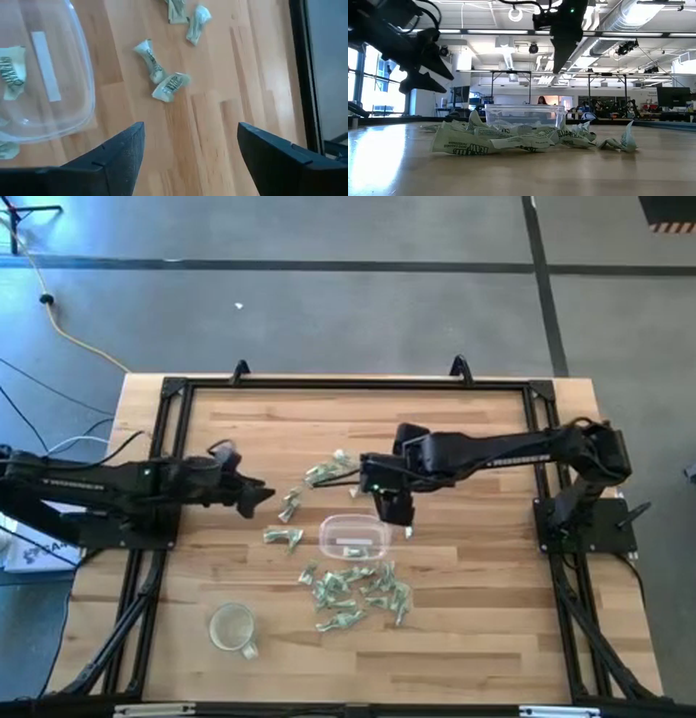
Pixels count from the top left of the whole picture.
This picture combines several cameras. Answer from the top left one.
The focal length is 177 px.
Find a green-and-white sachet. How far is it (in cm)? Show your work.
Pixel: (10, 70)
Opposite edges: (12, 46), (12, 99)
Size in the image = 99 - 46 = 53 px
True size ≈ 5.7 cm
Depth = focal length × true size / size in the image = 177 × 5.7 / 53 = 19.0 cm
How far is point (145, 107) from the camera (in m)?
0.24
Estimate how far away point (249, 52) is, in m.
0.30
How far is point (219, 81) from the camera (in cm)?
28.0
